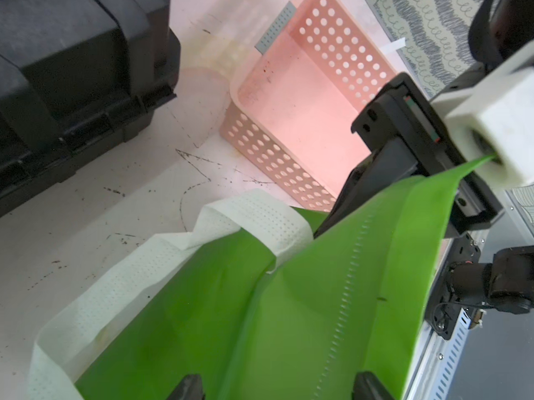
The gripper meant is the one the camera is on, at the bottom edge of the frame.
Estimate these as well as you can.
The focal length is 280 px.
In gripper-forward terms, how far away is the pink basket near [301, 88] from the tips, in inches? About 15.5 in
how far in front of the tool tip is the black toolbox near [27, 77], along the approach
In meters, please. About 0.090 m
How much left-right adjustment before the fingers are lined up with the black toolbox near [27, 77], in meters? 0.122 m left
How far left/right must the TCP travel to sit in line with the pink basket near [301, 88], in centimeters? 3.4 cm right
